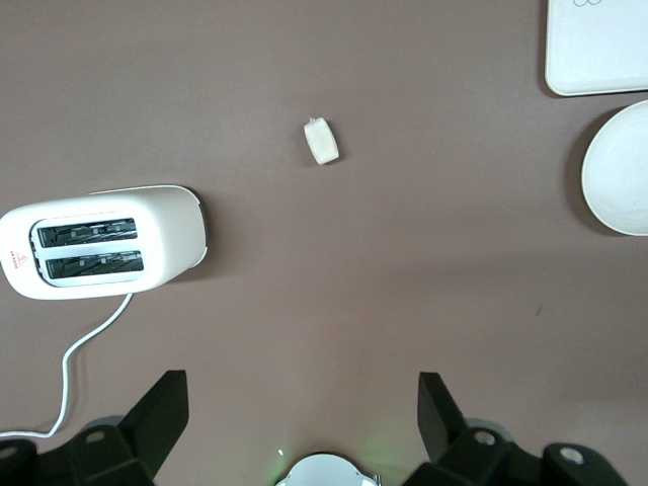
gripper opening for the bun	1.5 inches
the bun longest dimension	2.7 inches
